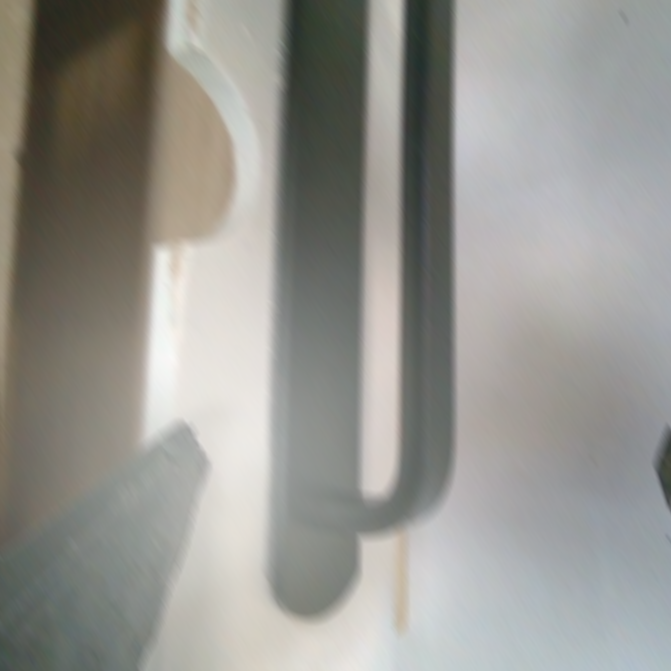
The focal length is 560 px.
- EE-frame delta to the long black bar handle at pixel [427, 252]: 0.0 centimetres right, 3.1 centimetres up, 1.6 centimetres forward
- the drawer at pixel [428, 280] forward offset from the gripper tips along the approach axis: 1.3 centimetres
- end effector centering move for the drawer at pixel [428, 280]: 0.0 centimetres right, 2.7 centimetres up
